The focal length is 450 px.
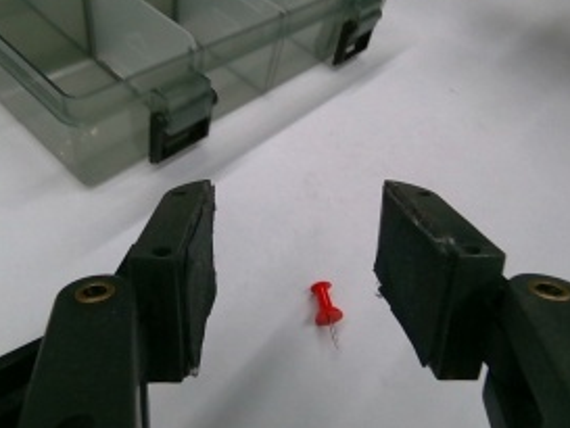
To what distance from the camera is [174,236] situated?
79 mm

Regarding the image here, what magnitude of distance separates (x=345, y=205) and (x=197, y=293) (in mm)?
109

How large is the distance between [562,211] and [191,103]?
17.5 cm

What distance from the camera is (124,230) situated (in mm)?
153

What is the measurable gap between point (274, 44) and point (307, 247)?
87mm

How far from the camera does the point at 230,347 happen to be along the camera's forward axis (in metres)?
0.14

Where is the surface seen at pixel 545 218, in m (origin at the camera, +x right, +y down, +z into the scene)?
(0.118, 0.002, 0.208)

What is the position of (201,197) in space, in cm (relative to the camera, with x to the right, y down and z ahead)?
(-1.8, -0.3, 9.4)

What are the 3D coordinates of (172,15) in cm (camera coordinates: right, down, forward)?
(-5.6, -9.8, 22.3)

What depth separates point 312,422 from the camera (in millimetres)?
129

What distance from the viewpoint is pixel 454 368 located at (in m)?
0.08

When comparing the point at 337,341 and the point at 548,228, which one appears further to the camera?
the point at 548,228

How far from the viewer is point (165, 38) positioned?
162mm

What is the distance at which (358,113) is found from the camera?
0.731 feet

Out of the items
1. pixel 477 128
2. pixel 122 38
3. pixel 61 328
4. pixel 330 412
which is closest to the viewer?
pixel 61 328

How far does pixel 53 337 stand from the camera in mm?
61

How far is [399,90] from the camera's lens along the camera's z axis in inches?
9.61

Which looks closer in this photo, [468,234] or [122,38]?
[468,234]

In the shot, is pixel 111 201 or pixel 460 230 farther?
pixel 111 201

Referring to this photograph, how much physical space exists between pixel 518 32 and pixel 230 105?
0.24 meters

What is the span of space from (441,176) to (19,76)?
171 millimetres

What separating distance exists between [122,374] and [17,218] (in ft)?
0.38

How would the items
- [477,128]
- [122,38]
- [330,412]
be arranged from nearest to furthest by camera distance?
[330,412] → [122,38] → [477,128]
